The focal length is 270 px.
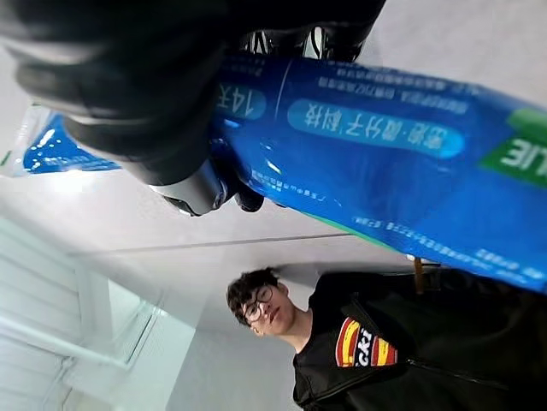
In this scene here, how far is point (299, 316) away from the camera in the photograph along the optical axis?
0.75m

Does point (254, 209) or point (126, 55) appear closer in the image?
point (126, 55)

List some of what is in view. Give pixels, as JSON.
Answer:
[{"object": "tube", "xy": [385, 170]}]

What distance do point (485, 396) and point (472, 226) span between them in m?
0.53

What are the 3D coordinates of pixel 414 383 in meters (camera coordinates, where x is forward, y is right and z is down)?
(0.497, 0.286, 0.305)

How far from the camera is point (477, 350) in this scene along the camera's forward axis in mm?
458

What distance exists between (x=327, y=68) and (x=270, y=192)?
4.8cm

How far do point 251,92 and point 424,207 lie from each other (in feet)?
0.26

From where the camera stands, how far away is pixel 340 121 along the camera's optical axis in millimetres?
98

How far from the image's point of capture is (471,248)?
3.73 inches

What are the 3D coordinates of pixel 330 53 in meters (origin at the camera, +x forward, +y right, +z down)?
(0.119, 0.031, -0.073)

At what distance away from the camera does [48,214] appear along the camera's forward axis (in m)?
1.06

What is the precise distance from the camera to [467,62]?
1.248 feet

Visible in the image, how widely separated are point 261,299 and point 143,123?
2.434ft

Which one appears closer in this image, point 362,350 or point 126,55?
point 126,55

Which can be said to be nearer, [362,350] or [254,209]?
[254,209]

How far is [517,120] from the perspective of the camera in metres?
0.07

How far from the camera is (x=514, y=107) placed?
2.83 inches
